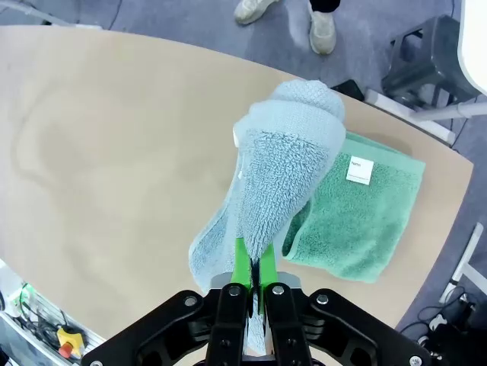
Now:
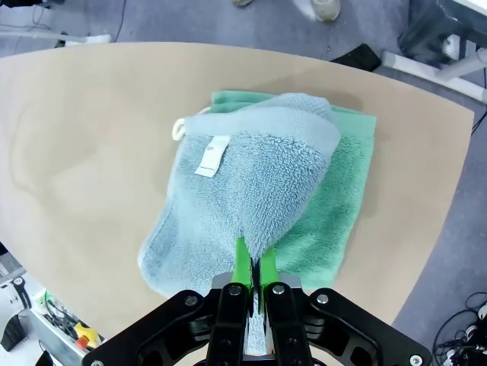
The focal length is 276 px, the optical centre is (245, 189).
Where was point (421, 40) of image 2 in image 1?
[406, 86]
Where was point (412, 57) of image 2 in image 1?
[392, 97]
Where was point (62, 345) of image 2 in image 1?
[31, 350]
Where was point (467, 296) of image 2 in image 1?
[420, 309]
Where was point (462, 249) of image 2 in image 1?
hidden
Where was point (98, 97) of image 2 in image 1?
[173, 96]
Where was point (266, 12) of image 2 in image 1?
[266, 35]
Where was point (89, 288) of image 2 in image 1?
[109, 293]
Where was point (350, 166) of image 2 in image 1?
[407, 193]
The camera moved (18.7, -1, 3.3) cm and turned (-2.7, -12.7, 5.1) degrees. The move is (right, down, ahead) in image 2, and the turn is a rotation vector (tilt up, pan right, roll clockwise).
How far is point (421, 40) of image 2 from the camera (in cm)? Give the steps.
Same point in image 1: (406, 86)
Lens distortion: too large to triangulate
Estimated depth ≈ 70.8 cm
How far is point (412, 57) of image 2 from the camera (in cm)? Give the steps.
Same point in image 1: (392, 97)
Lens distortion: too large to triangulate
Estimated depth ≈ 88.9 cm
